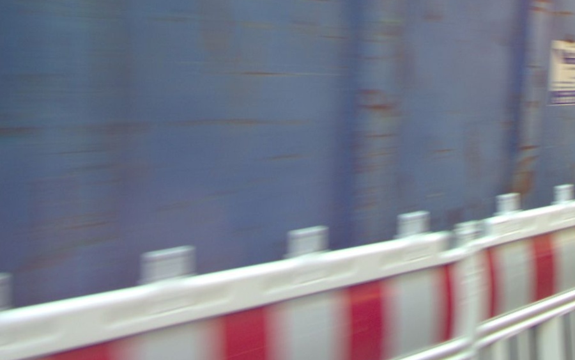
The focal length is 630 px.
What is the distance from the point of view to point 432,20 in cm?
218

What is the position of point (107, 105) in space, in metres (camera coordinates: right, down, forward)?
(-0.37, -0.15, 1.38)

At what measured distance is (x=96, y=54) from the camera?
59.4 inches

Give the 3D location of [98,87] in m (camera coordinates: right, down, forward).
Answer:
(-0.39, -0.19, 1.37)

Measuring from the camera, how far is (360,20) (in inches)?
72.2

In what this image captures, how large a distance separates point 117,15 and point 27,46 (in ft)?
0.64

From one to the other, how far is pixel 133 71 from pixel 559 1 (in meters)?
2.12

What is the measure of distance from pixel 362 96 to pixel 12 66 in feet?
3.13

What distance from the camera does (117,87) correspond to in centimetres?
138

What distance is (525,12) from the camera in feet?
8.51

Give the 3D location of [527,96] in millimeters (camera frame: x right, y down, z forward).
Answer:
(1047, -344, 2639)

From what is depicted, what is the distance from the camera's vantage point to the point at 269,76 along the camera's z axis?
1.72 metres

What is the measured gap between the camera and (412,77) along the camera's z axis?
2201mm

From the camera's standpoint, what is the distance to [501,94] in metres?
2.59

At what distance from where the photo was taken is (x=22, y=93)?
1412mm
